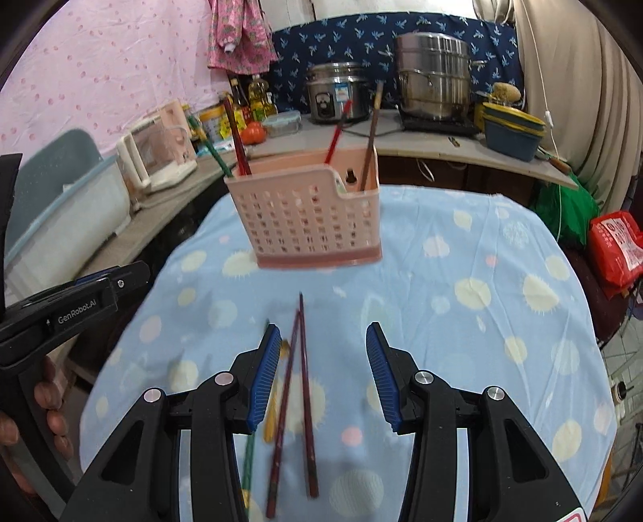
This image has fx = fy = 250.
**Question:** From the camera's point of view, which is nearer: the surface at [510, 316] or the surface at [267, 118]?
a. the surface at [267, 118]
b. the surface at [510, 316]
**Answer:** b

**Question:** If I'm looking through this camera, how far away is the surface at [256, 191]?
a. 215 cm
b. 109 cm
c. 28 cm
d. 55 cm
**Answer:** c

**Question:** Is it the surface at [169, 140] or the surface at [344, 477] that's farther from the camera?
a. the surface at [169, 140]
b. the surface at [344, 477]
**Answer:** a

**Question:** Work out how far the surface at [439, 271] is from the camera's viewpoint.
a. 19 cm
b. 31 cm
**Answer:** b

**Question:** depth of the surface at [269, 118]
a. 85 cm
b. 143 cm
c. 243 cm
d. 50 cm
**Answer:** a

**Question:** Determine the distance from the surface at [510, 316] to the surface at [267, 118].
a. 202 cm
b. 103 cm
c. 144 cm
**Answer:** b

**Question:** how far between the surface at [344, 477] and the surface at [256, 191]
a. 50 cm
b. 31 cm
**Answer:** b

